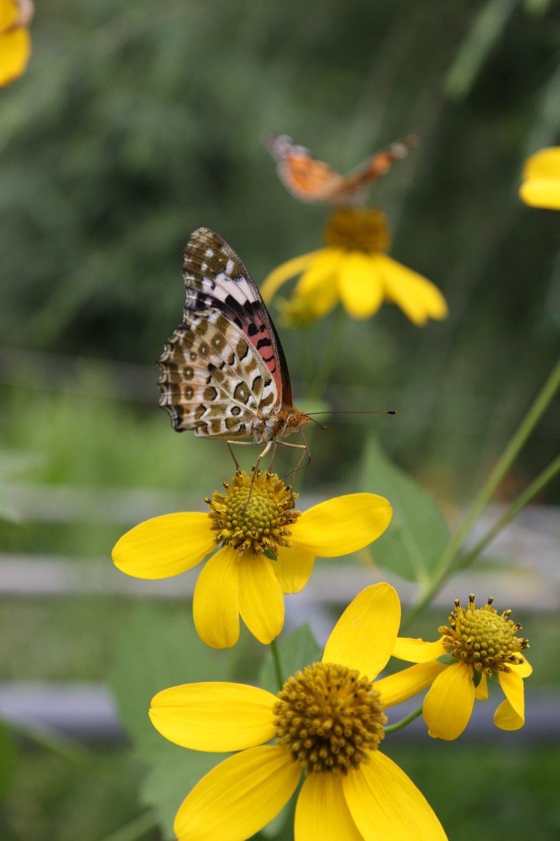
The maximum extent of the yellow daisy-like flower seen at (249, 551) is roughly 1.6 in.
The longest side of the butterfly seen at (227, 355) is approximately 1.7 in.
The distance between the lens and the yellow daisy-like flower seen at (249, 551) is 6.2 in.
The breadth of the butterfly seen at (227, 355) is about 0.8 in.
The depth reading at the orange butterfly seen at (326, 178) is 11.3 in.
